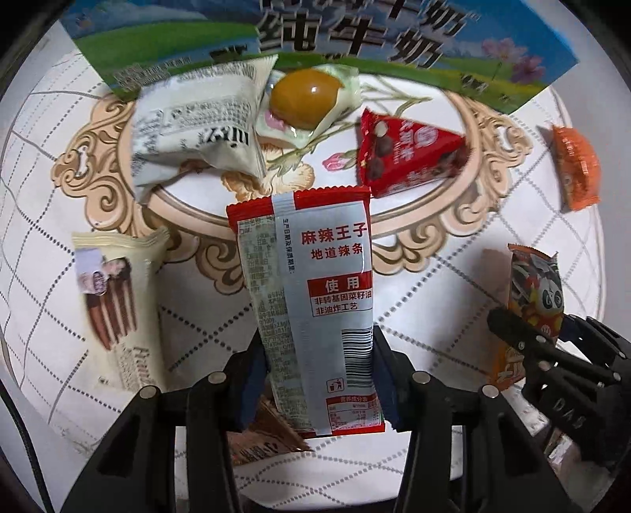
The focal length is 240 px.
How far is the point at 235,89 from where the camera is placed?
108mm

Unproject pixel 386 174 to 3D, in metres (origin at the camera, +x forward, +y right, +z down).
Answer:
(0.129, 0.040, -0.053)

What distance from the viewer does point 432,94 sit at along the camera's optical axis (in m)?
0.132

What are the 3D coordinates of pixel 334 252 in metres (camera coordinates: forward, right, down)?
(0.087, 0.006, -0.005)

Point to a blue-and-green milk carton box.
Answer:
(355, 43)

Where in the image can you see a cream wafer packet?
(118, 304)

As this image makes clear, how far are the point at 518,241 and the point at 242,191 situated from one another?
0.742ft

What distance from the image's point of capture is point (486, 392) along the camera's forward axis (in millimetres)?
60

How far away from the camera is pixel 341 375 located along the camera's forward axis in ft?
0.326

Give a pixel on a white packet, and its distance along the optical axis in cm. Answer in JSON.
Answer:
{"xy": [193, 126], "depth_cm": 10.3}

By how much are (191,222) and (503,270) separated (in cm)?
24.0

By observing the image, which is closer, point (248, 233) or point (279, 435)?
point (248, 233)

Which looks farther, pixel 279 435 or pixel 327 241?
pixel 279 435

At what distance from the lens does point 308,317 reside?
9.3 centimetres

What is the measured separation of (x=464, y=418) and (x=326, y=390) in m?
0.063

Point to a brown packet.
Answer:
(268, 438)

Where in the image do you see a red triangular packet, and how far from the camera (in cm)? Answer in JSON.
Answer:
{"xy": [406, 154], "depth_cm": 12.3}

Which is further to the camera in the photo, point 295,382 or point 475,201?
point 475,201

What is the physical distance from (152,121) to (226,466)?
0.534 feet

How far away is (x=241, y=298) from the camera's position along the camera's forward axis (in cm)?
14.4

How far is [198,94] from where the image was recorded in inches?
3.97

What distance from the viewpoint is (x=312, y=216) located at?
0.084 meters

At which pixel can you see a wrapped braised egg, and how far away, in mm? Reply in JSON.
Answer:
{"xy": [304, 99], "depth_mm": 116}
